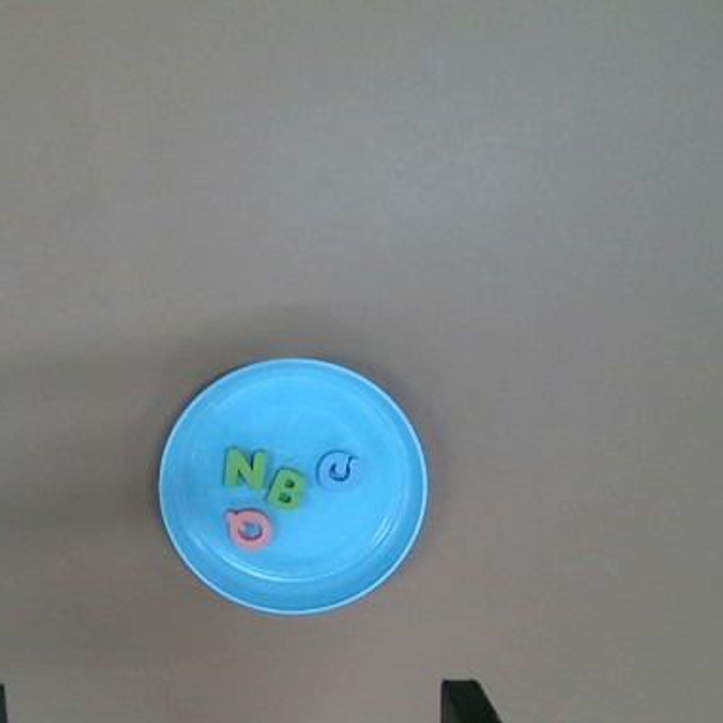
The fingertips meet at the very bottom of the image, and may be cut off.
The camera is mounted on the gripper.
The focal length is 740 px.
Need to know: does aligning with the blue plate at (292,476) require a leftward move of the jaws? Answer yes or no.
no
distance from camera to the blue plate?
The depth is 559 millimetres.
